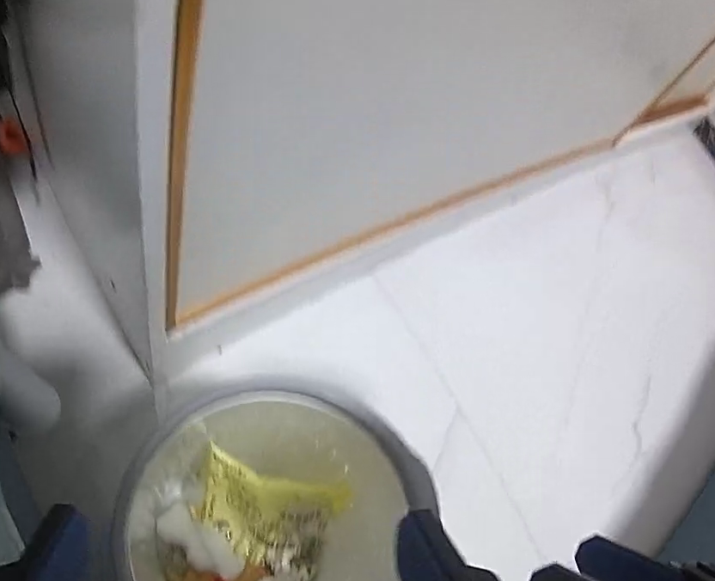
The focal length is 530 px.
The camera's distance to the spot at (380, 372) comes out to 0.572 meters.
In the real scene, the spot at (353, 228) and the spot at (380, 372) are separated by 0.172 meters, point to point.
Between the spot at (262, 82) and the spot at (370, 382), the one that comes first in depth is the spot at (262, 82).
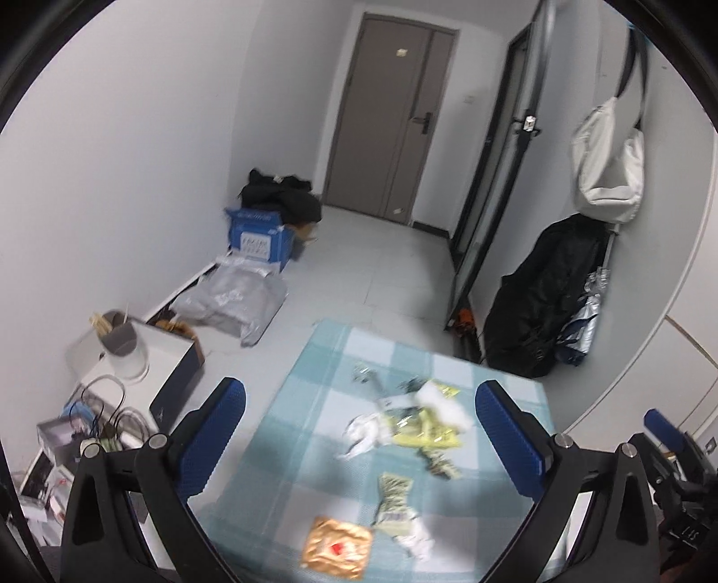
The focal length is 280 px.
The camera's distance to the spot at (426, 286) comes out to 1.538 meters.
In the real scene, the spot at (181, 245) and the spot at (211, 149) are separated by 0.391 meters, point to point.
Between the spot at (586, 204) and the spot at (374, 154), the one that comes first in depth is the spot at (586, 204).
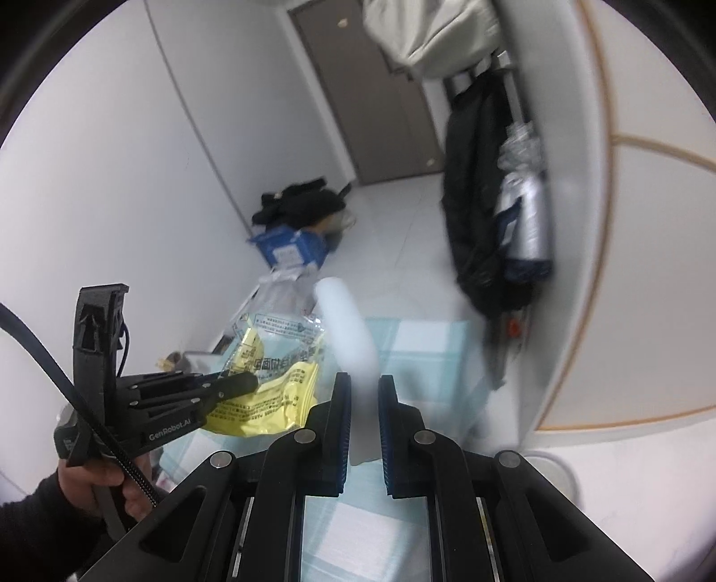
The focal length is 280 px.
The camera's distance to the spot at (428, 92) comes out to 1.623 meters.
In the real scene, the spot at (172, 458) and the spot at (180, 271) are separated by 0.894 meters, point to point.
Between the spot at (303, 115) and the spot at (251, 308), the one that comes first in depth is the spot at (251, 308).
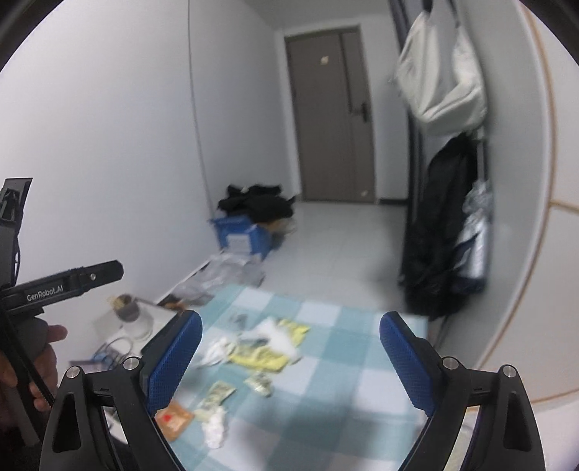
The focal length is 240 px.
The camera's distance to the spot at (375, 142) comes out to 2.115 meters.
In the real scene, the spot at (373, 99) and the spot at (209, 236) are separated by 1.952 meters, point to point.
Between the spot at (134, 225) and the spot at (373, 99), the one that comes first in depth is the spot at (134, 225).
